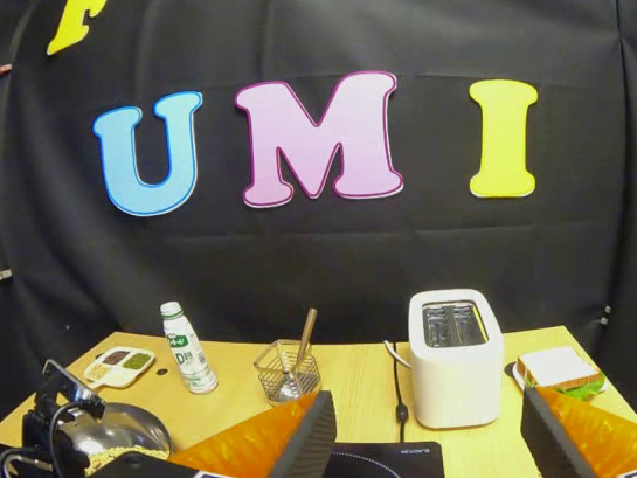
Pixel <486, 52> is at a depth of 71.1 centimetres.
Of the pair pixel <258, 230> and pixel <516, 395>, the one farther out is pixel <258, 230>.
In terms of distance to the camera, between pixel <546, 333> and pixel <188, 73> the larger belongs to pixel <188, 73>.
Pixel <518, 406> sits 46.6 centimetres from the camera.
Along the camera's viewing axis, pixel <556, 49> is 68.2 centimetres out.
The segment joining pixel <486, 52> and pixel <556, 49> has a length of 20.0 centimetres.
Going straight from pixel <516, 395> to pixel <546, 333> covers 23.3 centimetres.
